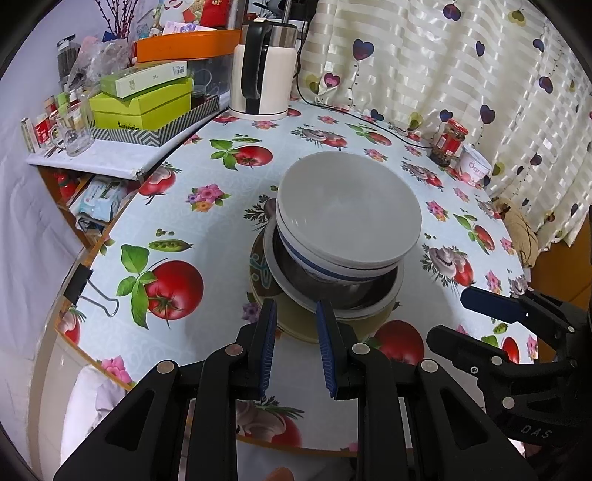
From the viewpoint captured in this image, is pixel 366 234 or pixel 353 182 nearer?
pixel 366 234

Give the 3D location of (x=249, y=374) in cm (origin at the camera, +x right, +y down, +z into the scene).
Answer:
(-1.6, 4.4, 7.0)

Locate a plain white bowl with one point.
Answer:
(348,207)

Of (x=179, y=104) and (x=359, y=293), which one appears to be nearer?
(x=359, y=293)

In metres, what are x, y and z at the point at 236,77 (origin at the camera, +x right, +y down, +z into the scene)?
(-0.122, -0.363, 0.374)

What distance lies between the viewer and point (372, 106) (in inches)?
21.90

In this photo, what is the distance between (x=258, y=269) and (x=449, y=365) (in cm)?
24.8

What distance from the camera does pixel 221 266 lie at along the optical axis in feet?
0.762

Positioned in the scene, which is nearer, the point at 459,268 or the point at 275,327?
the point at 275,327

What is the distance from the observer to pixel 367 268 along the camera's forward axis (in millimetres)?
136

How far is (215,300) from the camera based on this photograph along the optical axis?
0.688 feet

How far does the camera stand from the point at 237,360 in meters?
0.072

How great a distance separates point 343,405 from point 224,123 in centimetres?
51.8

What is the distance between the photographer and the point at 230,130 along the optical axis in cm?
40.1

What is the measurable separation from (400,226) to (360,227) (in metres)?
0.030

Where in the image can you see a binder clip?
[78,285]

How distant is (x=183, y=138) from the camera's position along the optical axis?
392 millimetres

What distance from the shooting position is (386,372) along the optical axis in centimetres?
6.3

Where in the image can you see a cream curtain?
[461,66]

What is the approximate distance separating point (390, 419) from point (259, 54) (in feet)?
1.523
